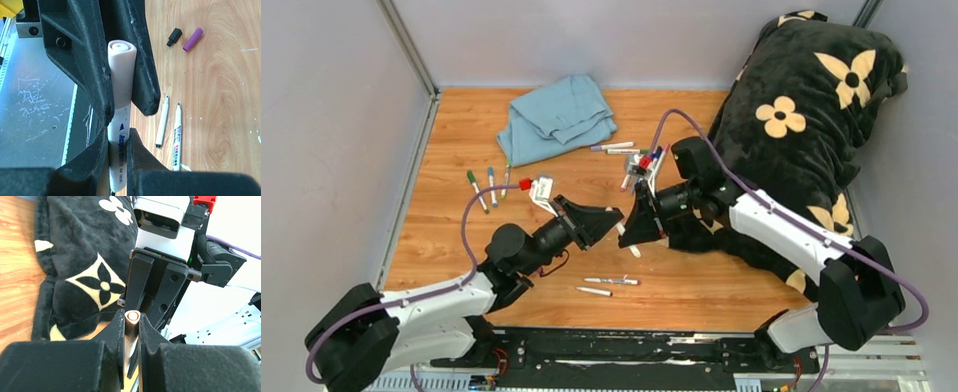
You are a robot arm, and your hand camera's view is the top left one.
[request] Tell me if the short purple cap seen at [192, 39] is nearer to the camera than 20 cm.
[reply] No.
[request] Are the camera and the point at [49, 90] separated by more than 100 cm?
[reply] No.
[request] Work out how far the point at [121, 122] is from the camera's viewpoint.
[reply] Around 10.2 cm.
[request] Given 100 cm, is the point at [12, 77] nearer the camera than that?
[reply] Yes.
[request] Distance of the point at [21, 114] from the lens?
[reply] Around 54.0 cm.
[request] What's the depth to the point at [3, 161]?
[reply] Around 51.0 cm.
